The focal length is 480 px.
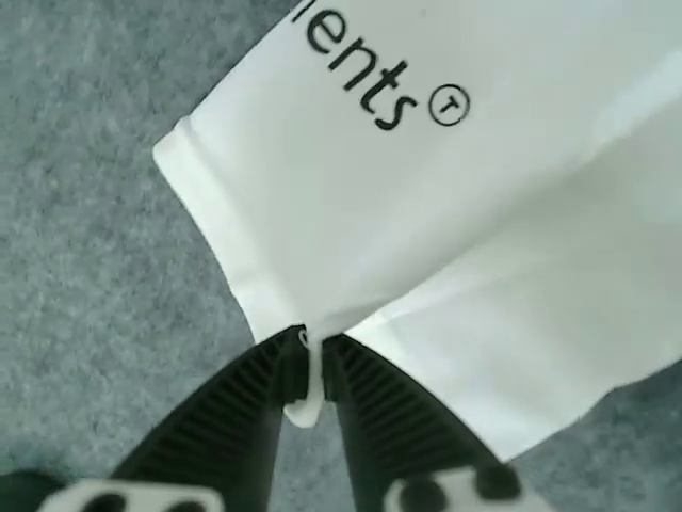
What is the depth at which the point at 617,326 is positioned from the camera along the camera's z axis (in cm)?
15.1

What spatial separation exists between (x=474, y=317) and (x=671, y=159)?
0.240 ft

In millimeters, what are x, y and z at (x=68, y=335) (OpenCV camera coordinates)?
(-119, 34, 213)

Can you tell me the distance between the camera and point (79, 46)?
0.18 metres

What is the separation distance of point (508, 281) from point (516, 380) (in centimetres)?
3.3

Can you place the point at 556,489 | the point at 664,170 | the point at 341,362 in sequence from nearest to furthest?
the point at 341,362 → the point at 664,170 → the point at 556,489

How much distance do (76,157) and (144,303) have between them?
0.07 meters

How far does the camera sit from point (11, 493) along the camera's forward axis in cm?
22.3

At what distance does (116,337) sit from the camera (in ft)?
0.68

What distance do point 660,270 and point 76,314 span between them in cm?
22.1

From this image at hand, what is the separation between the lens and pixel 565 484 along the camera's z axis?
178mm

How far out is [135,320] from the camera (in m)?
0.20

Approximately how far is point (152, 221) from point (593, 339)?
6.49 inches

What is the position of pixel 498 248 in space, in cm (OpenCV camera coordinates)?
(5.1, -0.3, 15.3)

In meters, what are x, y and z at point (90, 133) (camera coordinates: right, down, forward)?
(-0.099, -0.049, 0.191)

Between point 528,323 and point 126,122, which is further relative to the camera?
point 126,122

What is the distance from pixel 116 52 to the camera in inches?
7.19

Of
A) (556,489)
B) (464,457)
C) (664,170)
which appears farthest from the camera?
(556,489)

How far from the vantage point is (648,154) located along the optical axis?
0.461 feet

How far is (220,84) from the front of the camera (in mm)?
169

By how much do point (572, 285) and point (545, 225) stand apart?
0.83 inches

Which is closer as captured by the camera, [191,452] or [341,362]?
[191,452]

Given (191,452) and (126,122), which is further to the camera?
(126,122)
